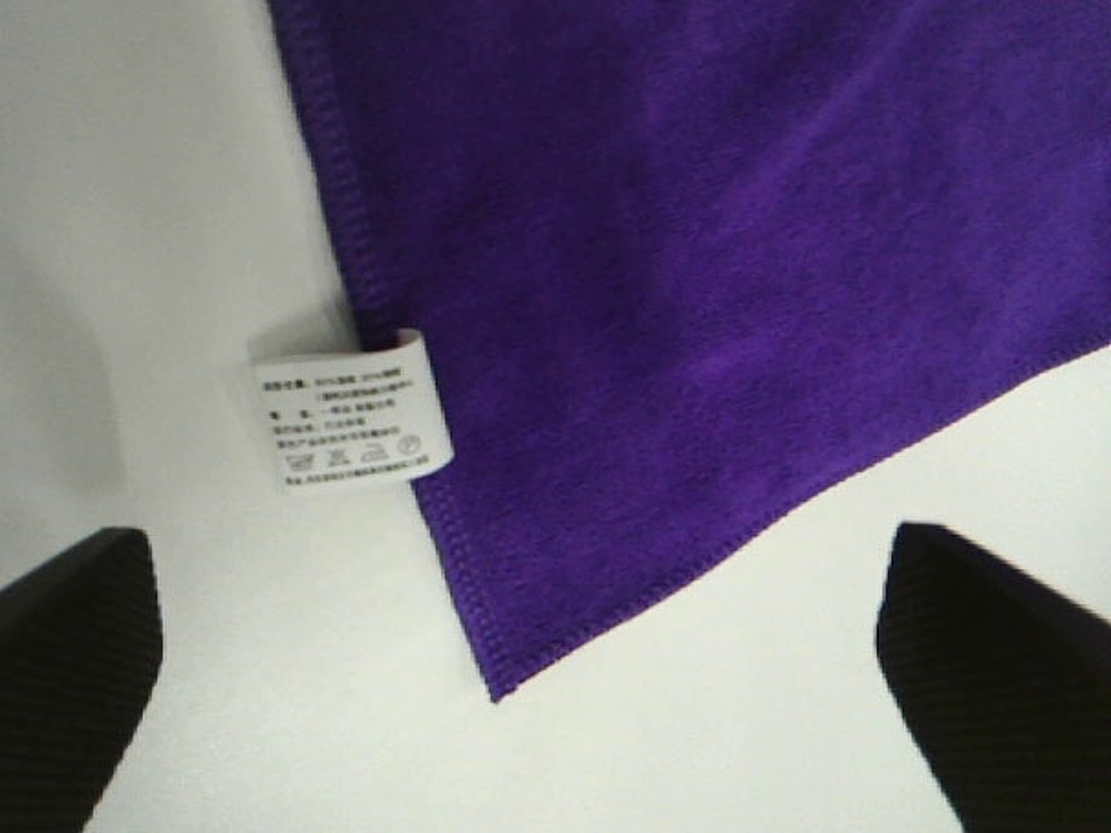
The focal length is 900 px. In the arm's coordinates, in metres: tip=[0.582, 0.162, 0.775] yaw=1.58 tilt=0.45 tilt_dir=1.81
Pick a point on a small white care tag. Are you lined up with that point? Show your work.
Small white care tag: pixel (355, 420)
Where the gripper would land: (415, 477)
Error right in the image ~ -0.010 m
Error up in the image ~ 0.011 m
Image right, in the arm's axes = (cos(yaw), sin(yaw)) = (cos(1.58), sin(1.58)) = (-0.009, 1.000)
Image up, in the arm's axes = (-sin(yaw), cos(yaw)) = (-1.000, -0.009)
Move = error right * image right + error up * image up = -0.010 * (-0.009, 1.000) + 0.011 * (-1.000, -0.009) = (-0.011, -0.010) m
New position = tip + move = (0.582, 0.162) + (-0.011, -0.010) = (0.571, 0.152) m
Distance to move = sqrt((-0.011)**2 + (-0.010)**2) = 0.015 m
Lined up (within 0.02 m)? 0.015 < 0.02, so yes
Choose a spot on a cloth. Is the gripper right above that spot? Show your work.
Cloth: pixel (718, 224)
Where the gripper would land: (415, 477)
Error right in the image ~ 0.067 m
Error up in the image ~ 0.040 m
Image right, in the arm's axes = (cos(yaw), sin(yaw)) = (cos(1.58), sin(1.58)) = (-0.009, 1.000)
Image up, in the arm's axes = (-sin(yaw), cos(yaw)) = (-1.000, -0.009)
Move = error right * image right + error up * image up = 0.067 * (-0.009, 1.000) + 0.040 * (-1.000, -0.009) = (-0.041, 0.067) m
New position = tip + move = (0.582, 0.162) + (-0.041, 0.067) = (0.541, 0.229) m
Distance to move = sqrt((-0.041)**2 + 0.067**2) = 0.079 m
Lined up (within 0.02 m)? 0.079 >= 0.02, so no
